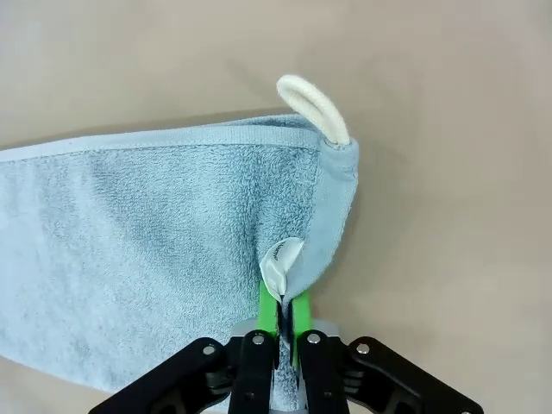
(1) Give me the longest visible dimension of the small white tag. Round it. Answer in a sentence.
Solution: Tip to tip, the small white tag measures about 1 inch.
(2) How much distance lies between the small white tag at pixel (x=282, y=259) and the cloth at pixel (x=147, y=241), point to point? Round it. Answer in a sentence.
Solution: The segment joining the small white tag and the cloth has a length of 3 inches.
